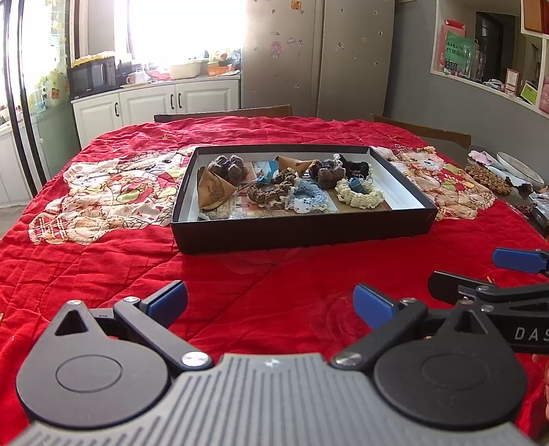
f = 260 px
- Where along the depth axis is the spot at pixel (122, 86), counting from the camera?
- About 153.4 centimetres.
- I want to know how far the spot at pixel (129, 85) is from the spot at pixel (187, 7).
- About 86.6 centimetres.
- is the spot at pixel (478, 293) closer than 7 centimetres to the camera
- No.
